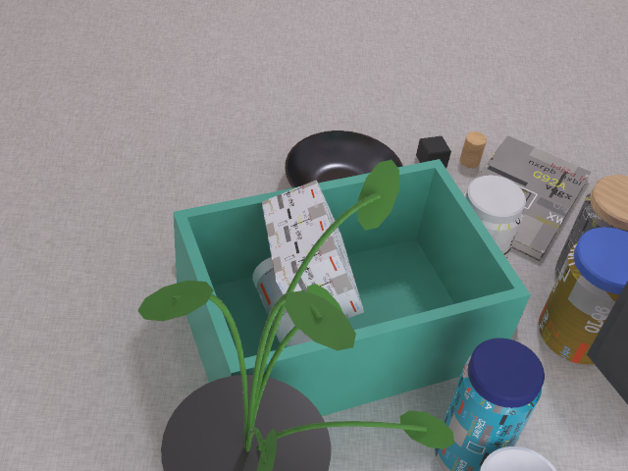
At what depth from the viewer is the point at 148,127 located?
111.6 cm

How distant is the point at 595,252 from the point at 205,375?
16.15 inches

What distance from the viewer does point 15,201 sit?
1.006m

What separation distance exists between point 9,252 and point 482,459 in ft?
1.827

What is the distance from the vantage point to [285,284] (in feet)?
2.534

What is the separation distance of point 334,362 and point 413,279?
0.747ft

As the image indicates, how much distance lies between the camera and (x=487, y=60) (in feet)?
4.222

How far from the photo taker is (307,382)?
2.581 feet

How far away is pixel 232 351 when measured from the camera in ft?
2.441

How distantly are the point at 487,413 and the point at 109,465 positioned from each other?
350mm

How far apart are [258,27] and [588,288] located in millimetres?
684

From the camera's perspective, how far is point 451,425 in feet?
2.519

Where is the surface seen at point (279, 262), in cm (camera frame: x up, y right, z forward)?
(-2.5, -3.2, 78.5)

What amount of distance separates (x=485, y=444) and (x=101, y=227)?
0.504 m

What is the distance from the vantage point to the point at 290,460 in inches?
26.62

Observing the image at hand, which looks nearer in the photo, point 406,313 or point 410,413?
point 410,413

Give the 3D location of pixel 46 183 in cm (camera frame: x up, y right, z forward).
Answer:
(6.2, -32.3, 103.0)

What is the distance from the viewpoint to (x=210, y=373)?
0.838 metres

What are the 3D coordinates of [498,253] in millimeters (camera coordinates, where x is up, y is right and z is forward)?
(-18, 186, 852)
